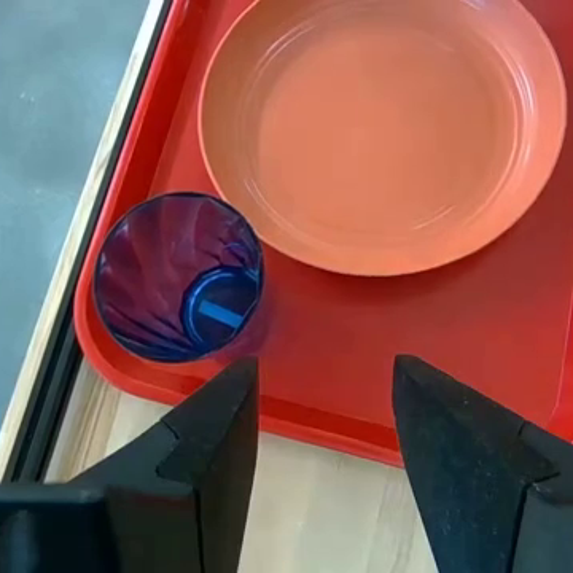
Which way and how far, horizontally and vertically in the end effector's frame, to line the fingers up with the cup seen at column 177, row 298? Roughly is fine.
To line the gripper up with the cup seen at column 177, row 298 in its own frame, it should move 9 cm left and 7 cm down.

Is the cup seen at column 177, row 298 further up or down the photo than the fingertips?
In the photo, the cup seen at column 177, row 298 appears further up.

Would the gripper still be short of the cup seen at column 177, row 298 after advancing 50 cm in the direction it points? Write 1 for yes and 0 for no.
0

